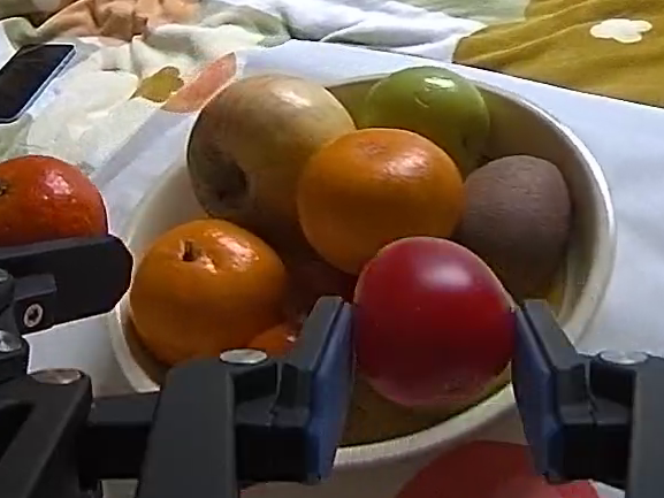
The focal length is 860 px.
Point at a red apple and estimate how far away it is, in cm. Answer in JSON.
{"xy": [434, 321], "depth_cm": 13.4}
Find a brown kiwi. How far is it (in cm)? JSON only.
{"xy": [514, 209], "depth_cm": 31.5}
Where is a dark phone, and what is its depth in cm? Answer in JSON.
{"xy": [20, 83], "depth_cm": 86.9}
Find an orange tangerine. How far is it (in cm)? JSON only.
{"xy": [31, 204], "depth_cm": 18.5}
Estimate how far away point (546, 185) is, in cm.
32.8
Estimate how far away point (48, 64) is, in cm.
89.8
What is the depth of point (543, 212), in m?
0.32
